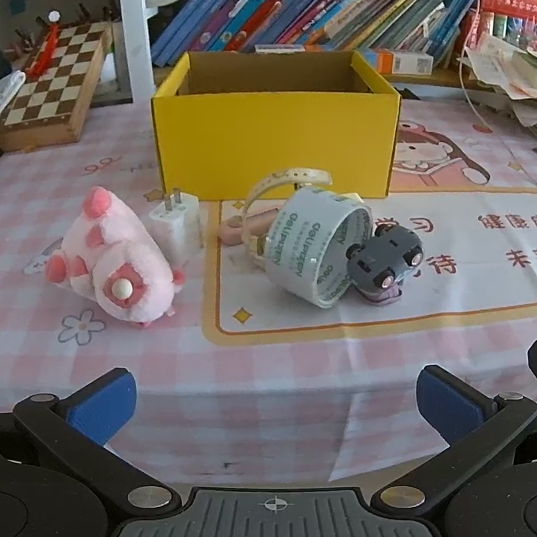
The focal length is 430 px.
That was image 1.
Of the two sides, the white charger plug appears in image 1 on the left.
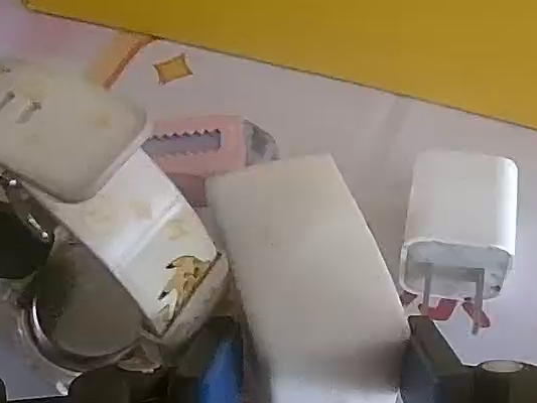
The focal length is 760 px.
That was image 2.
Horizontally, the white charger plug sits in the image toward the right.
